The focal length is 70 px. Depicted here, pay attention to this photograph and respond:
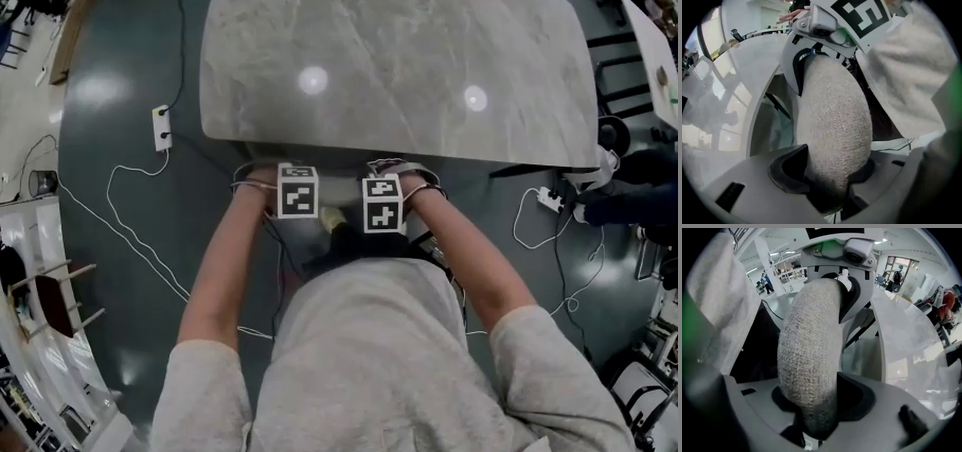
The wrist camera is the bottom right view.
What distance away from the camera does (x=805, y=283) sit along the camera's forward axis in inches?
52.54
